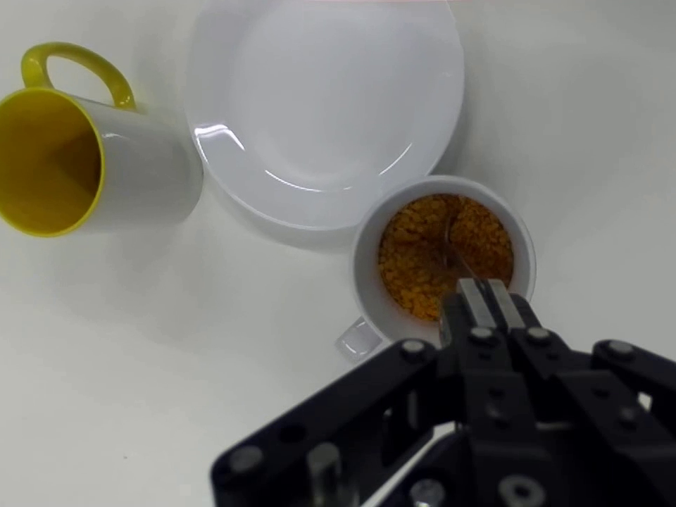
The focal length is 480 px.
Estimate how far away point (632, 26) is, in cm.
29.2
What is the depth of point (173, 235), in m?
0.358
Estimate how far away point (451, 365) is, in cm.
12.0
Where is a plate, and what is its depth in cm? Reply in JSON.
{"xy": [329, 92], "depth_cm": 32.6}
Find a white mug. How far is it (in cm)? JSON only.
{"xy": [144, 173], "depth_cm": 28.7}
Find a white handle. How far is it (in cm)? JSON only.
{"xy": [359, 341], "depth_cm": 33.8}
